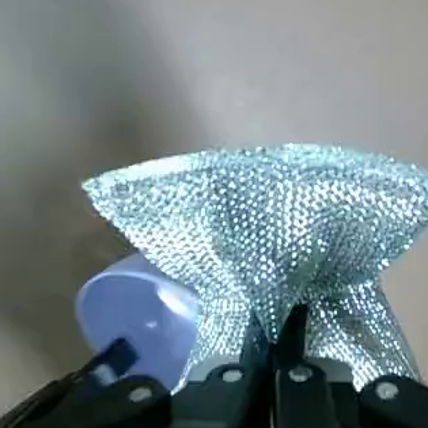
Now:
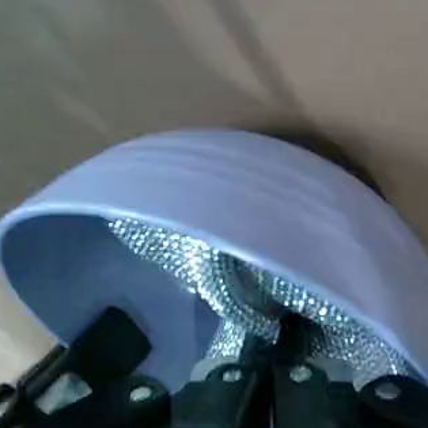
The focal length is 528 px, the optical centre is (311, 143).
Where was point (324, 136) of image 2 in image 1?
hidden
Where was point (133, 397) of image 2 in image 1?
on the gripper
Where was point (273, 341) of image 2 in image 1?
on the gripper
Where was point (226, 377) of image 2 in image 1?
on the gripper
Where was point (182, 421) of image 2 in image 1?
on the gripper
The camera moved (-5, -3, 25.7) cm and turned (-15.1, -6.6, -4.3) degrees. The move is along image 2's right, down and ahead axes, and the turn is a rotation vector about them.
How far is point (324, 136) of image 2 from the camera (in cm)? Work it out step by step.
Same point in image 1: hidden, so can't triangulate
Estimated depth ~ 15.2 cm
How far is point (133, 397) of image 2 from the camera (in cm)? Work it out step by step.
Same point in image 1: it moves with the camera, so can't triangulate
Estimated depth ~ 10.0 cm
